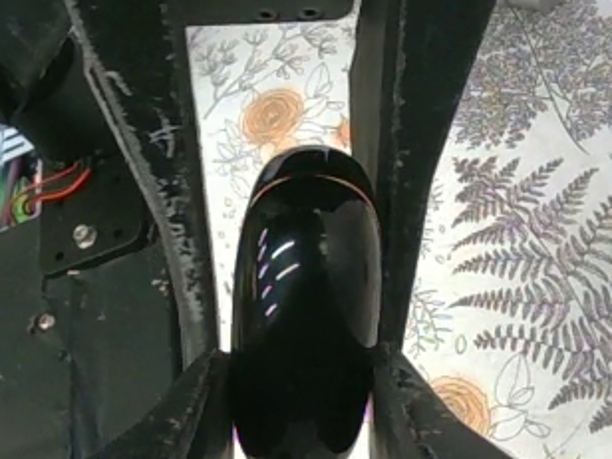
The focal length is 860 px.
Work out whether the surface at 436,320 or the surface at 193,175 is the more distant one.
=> surface at 436,320
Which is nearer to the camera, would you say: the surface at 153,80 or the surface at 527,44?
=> surface at 153,80
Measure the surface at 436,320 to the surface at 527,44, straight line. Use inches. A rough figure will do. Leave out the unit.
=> 6
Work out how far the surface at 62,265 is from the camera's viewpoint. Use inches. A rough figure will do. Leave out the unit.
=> 20
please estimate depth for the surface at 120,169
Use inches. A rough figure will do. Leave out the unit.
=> 20
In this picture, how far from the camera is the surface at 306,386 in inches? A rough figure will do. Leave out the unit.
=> 5
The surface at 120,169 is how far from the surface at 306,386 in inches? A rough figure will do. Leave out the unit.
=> 16
